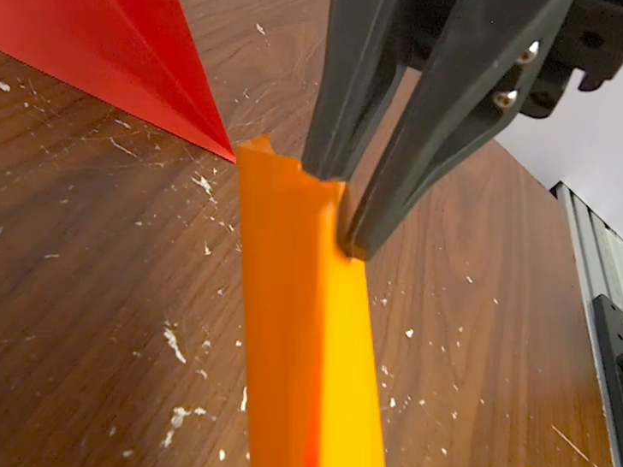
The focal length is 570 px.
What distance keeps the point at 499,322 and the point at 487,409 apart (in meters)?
0.078

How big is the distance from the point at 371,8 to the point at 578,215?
1.875ft

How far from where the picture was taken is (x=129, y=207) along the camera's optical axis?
0.762 ft

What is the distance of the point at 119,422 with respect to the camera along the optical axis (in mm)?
179

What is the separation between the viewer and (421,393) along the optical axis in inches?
11.10

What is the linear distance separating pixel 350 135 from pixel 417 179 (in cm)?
1.9

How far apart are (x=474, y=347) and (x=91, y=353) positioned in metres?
0.226

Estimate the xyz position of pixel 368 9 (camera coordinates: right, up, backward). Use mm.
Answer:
(14, 50, -136)

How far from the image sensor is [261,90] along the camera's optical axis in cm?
35.7

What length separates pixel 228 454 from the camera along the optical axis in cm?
19.5

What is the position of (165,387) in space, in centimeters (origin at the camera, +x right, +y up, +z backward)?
(-4.9, -4.9, -19.6)

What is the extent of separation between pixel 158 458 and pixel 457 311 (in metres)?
0.216

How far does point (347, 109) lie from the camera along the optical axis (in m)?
0.137

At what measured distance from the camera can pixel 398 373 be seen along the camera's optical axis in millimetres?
279

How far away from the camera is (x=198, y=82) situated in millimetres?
286

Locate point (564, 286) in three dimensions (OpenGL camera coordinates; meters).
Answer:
(0.208, -0.040, -0.481)

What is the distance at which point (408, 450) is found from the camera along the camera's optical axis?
25.3 centimetres

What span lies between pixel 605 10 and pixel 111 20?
0.236 m
